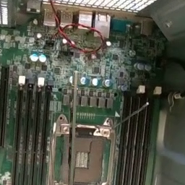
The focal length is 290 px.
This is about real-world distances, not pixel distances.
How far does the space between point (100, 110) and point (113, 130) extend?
0.03 metres

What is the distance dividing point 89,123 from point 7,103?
0.325ft

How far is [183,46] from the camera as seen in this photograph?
330 millimetres

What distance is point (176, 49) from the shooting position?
34.2cm

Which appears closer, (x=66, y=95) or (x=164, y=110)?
(x=66, y=95)

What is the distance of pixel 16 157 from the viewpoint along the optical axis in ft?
1.02

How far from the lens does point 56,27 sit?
0.32 meters

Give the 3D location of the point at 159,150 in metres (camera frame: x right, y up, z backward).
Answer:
(0.081, -0.072, -0.362)

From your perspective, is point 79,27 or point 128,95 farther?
point 128,95

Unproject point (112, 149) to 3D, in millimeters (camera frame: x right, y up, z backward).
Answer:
(23, -70, -346)

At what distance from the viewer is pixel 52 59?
325mm

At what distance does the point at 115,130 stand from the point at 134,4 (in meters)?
0.14

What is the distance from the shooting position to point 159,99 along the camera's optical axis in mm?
359

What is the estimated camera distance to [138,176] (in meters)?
0.36

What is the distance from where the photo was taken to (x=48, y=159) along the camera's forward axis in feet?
1.06

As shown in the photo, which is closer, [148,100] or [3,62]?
[3,62]

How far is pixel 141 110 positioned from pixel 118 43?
0.275 feet

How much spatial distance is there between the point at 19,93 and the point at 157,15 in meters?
0.16

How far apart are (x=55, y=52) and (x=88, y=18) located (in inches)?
2.05

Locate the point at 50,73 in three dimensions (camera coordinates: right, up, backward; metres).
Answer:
(-0.048, 0.022, -0.325)

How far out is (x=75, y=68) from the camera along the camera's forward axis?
333mm
